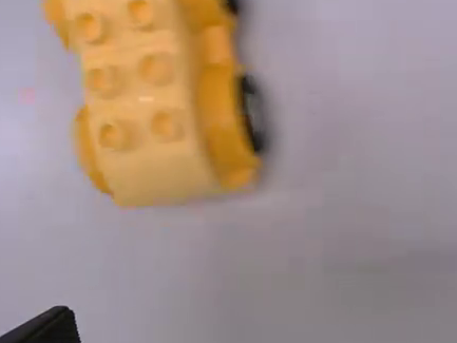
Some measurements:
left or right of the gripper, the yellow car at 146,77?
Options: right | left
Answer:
left
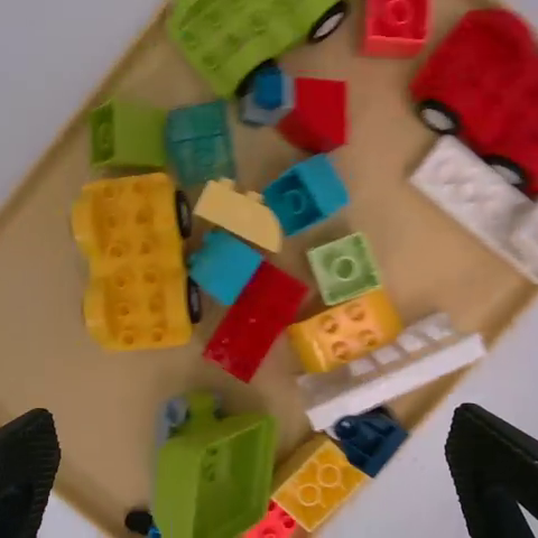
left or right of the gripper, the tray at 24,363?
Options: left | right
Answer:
left
